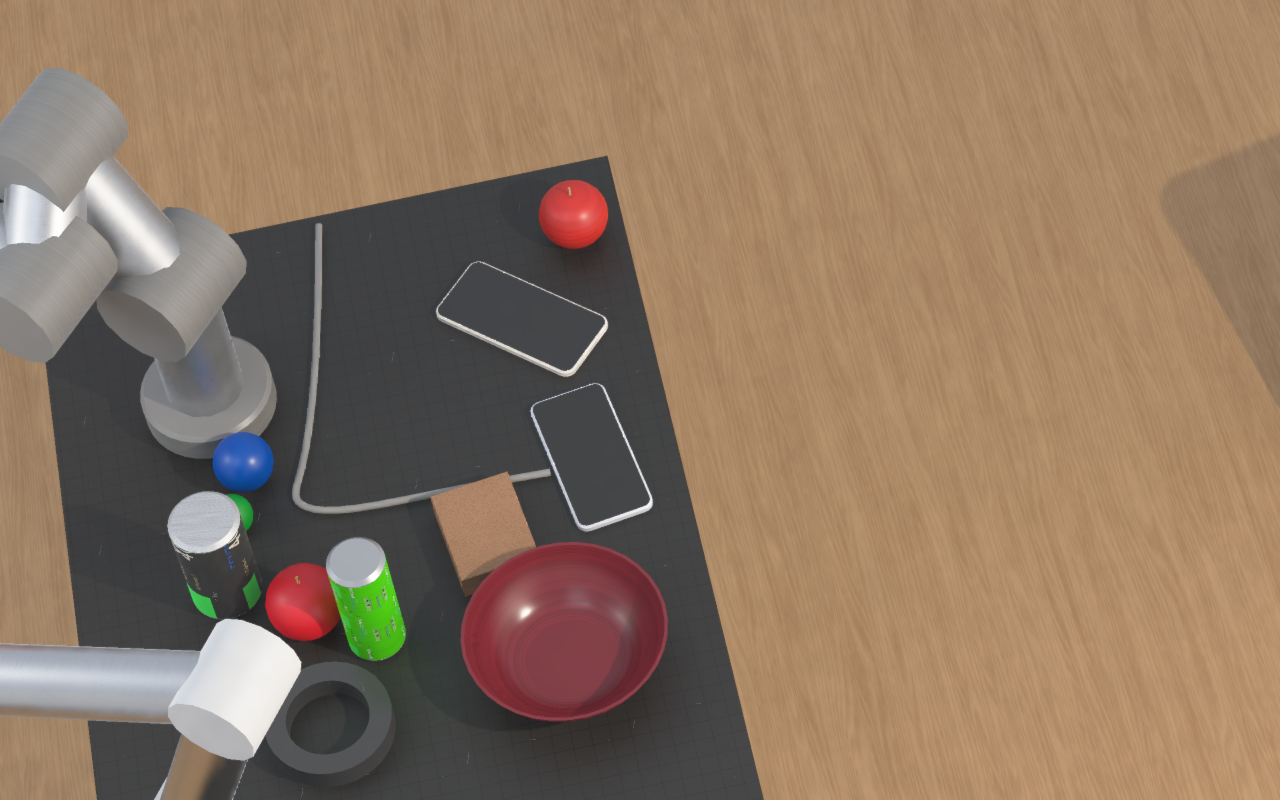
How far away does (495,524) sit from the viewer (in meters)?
3.298

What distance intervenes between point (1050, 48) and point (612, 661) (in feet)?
5.769

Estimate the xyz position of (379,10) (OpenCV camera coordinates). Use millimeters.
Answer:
(-355, -532, 4888)

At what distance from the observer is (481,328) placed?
345.5 cm

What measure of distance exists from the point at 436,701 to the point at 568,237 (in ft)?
1.661

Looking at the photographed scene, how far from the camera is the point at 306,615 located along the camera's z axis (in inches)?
127.20

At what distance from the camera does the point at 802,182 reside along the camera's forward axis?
15.255 feet

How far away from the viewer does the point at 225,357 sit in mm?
3346

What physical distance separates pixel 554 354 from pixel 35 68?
1684mm

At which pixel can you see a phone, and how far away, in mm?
[522,318], 3457 mm

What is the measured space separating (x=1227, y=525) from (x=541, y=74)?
1.139 m

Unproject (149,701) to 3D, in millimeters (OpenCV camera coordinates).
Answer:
(-375, 230, 2737)

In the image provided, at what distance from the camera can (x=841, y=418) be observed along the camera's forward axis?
14.539ft

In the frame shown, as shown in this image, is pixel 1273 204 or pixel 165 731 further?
pixel 1273 204

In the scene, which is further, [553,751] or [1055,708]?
[1055,708]

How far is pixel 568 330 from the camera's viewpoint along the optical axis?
344.4 cm

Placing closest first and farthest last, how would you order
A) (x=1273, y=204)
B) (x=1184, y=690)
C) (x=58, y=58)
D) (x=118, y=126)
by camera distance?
(x=118, y=126) → (x=1184, y=690) → (x=1273, y=204) → (x=58, y=58)

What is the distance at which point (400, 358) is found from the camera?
3.453 metres
